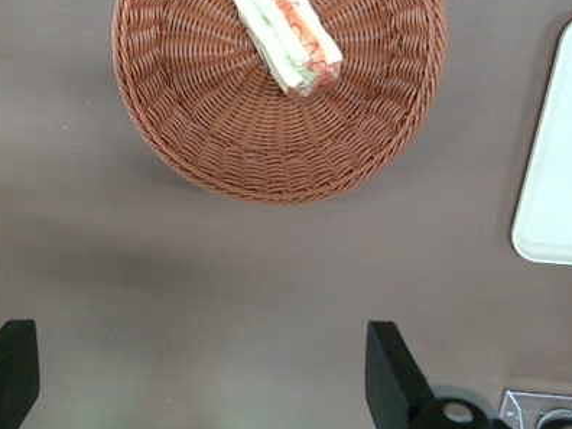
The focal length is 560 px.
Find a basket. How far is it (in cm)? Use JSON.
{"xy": [185, 100], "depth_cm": 55.0}
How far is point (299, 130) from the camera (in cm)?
56.0
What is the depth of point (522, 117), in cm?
56.2
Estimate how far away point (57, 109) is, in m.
0.572
